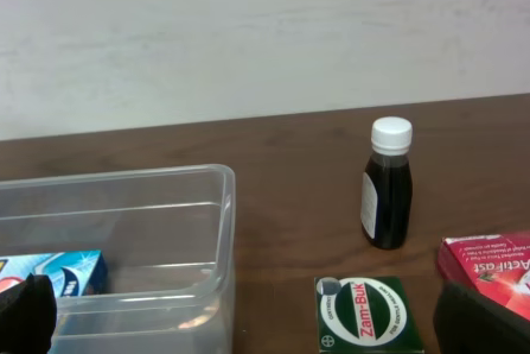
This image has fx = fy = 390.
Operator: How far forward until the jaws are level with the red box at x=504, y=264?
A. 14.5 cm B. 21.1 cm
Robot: A
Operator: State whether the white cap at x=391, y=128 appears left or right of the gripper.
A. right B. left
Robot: A
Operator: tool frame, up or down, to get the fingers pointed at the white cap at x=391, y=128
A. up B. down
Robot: B
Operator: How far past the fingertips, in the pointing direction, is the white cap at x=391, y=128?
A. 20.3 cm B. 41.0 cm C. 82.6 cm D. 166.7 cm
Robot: A
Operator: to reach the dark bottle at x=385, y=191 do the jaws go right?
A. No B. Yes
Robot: B
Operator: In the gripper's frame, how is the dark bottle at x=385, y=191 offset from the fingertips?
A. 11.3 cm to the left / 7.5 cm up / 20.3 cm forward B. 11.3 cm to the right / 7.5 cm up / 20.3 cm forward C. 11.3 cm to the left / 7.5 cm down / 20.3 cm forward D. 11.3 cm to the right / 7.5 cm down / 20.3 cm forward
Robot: D
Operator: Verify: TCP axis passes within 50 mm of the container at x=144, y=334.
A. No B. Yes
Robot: A
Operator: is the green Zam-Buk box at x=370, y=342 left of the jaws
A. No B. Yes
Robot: A
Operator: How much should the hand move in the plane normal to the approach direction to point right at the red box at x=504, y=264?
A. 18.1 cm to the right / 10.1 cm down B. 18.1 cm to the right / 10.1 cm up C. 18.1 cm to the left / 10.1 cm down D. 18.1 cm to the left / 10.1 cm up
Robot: A
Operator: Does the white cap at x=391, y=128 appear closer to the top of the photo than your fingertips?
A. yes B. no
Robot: A
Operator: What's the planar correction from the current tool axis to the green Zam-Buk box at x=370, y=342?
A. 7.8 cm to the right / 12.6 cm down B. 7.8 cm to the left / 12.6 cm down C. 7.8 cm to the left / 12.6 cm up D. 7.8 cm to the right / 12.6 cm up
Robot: A
